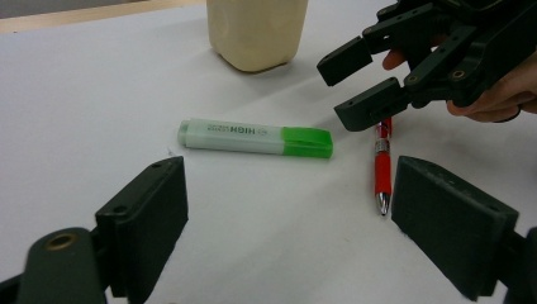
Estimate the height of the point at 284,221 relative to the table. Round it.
roughly 0 centimetres
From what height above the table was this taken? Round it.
roughly 16 centimetres
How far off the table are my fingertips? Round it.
roughly 8 centimetres
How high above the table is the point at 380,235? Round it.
roughly 0 centimetres
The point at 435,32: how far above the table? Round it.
roughly 9 centimetres
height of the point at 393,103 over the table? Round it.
roughly 7 centimetres
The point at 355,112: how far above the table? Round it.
roughly 6 centimetres
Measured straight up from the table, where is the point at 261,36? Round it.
roughly 5 centimetres
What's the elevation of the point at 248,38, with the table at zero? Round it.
roughly 4 centimetres
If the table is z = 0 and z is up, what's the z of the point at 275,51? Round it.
roughly 3 centimetres
